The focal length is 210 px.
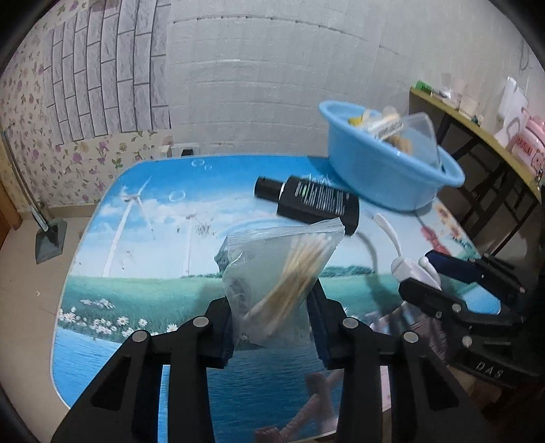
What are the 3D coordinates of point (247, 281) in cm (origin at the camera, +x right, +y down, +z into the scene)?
(-1.1, 2.4, 9.1)

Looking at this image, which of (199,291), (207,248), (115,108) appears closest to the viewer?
(199,291)

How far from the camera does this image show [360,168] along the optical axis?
241 mm

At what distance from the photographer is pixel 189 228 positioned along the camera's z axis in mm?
202

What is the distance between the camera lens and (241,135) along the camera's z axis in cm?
69.7

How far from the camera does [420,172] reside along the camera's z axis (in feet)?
0.579

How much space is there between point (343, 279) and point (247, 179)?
17.5 cm

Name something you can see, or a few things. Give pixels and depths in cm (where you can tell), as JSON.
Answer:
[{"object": "blue basin", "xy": [375, 177], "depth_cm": 23.3}, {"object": "picture-printed table", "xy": [136, 239], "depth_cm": 18.3}, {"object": "dustpan", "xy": [49, 239]}, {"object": "side table", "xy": [495, 144]}, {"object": "black flat bottle", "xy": [313, 201], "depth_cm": 21.7}]

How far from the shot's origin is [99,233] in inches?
7.04

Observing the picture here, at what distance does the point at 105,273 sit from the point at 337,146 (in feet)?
1.036

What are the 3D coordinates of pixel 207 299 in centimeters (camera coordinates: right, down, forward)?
(-5.2, 5.7, 15.3)

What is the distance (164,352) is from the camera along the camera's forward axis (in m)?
0.062

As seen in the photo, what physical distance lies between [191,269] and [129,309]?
68 mm

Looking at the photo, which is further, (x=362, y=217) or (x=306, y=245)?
(x=362, y=217)

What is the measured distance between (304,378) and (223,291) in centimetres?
9.2

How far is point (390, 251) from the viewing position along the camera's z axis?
0.695 ft

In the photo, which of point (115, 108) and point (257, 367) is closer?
point (257, 367)

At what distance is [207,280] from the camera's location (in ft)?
0.541
